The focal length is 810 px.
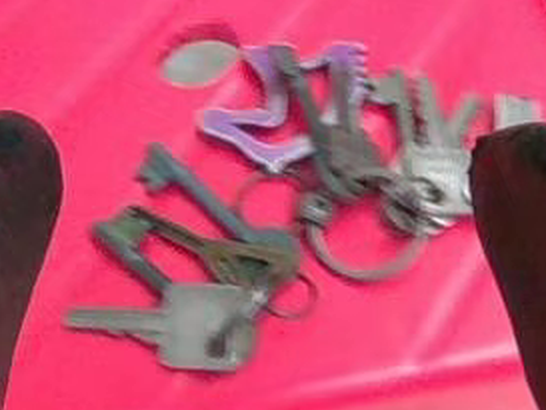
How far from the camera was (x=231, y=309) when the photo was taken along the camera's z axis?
0.714 feet

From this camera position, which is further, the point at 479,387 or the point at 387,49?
the point at 387,49

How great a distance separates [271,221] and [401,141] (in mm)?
47

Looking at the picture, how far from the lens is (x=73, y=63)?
28.2cm

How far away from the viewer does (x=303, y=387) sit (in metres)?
0.209

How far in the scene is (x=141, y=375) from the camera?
21.4 centimetres

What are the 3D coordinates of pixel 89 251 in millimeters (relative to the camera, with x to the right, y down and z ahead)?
(-54, 13, 235)

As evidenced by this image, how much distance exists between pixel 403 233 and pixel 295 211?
0.102 ft

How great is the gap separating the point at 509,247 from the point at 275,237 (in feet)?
0.436

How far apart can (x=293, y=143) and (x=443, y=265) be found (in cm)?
5.8

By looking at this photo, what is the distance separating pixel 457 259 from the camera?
224mm

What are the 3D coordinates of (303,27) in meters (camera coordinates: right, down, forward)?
(0.010, -0.063, 0.285)

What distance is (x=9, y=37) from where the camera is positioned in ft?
0.958

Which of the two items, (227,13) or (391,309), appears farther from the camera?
(227,13)

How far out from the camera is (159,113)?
0.867 ft

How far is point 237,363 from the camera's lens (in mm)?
210
